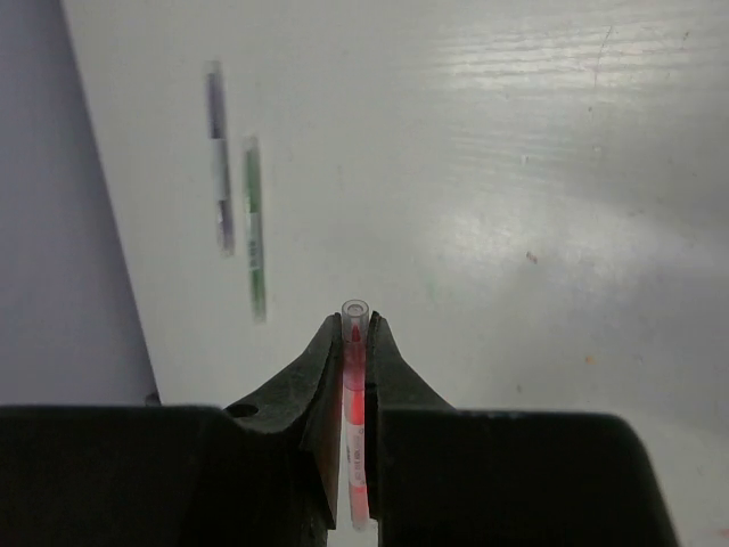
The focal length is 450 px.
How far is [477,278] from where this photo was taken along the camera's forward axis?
239 millimetres

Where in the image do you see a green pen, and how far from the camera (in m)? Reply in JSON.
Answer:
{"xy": [255, 228], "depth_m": 0.354}

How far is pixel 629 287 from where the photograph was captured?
0.632ft

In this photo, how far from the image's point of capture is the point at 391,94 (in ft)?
0.78

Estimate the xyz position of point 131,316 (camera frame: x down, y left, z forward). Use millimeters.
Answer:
(62, 333, 611)

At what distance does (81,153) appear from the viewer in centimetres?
51.9

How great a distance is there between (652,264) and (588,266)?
0.03 m

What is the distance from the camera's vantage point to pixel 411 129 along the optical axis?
23.6 centimetres

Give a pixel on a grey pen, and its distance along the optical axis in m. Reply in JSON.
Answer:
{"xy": [216, 160], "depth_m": 0.357}

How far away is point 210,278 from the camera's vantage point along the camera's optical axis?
1.400 feet

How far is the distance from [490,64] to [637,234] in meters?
0.10

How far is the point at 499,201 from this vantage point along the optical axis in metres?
0.22

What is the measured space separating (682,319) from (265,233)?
271 millimetres

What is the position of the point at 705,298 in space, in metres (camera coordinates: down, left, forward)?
(0.011, -0.132, 0.176)

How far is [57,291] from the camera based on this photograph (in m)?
0.54

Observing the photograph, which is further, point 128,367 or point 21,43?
point 128,367

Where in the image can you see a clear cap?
(355, 310)

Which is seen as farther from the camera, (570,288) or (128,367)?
(128,367)

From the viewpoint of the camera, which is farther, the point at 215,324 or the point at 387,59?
the point at 215,324

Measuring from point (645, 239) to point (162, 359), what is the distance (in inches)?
22.39

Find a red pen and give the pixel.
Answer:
(355, 393)
